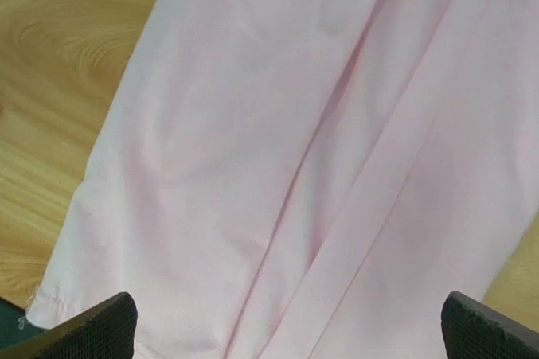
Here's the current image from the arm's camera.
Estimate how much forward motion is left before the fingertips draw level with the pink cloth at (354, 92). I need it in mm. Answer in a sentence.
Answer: In the pointing direction, the distance still to close between the jaws and the pink cloth at (354, 92) is 159 millimetres.
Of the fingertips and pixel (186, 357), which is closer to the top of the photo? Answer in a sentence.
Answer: The fingertips are nearer the top of the photo than pixel (186, 357).
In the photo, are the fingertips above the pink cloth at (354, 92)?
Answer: No.
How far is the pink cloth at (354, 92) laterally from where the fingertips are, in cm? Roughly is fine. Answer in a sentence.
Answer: In the left-right direction, the pink cloth at (354, 92) is displaced from the claw by 3 centimetres to the right.
